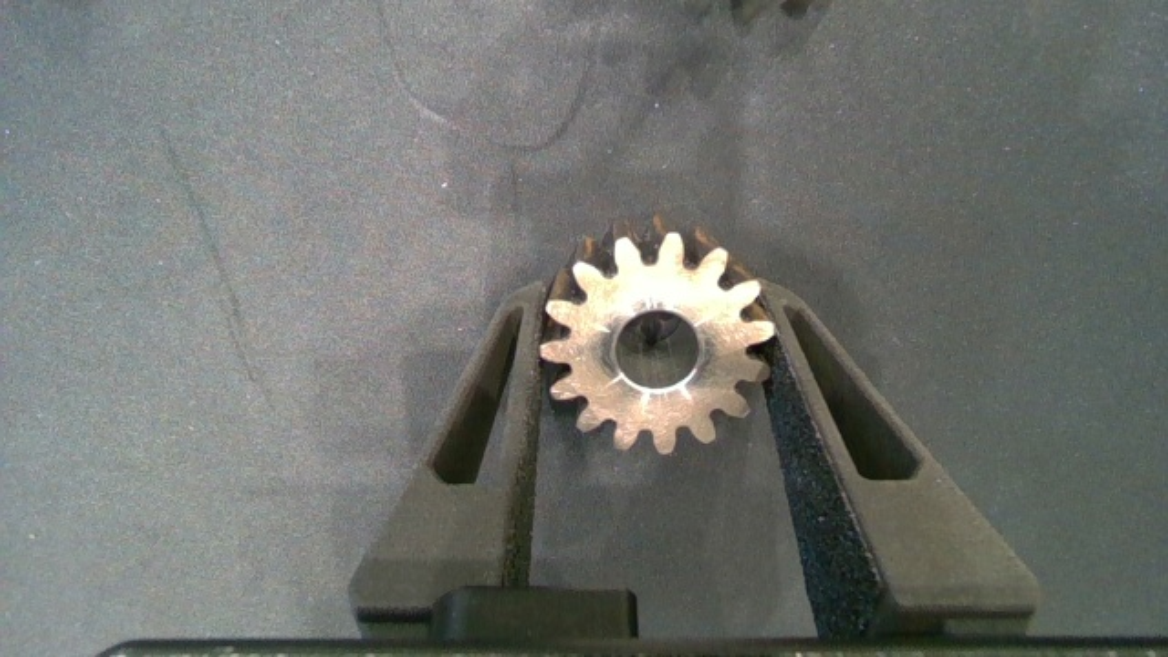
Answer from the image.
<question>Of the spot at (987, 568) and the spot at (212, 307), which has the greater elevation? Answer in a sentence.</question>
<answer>The spot at (987, 568) is higher.</answer>
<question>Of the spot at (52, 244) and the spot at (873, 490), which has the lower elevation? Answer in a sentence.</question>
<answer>It's the spot at (52, 244).</answer>
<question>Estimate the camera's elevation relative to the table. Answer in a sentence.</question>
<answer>It's 0.123 m up.</answer>
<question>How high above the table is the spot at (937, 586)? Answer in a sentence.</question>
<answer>It's 0.070 m up.</answer>
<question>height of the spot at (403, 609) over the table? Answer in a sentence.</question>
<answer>It's 0.074 m up.</answer>
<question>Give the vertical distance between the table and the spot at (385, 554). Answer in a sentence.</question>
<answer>It's 0.068 m up.</answer>
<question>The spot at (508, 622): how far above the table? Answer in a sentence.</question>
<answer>Its height is 0.077 m.</answer>
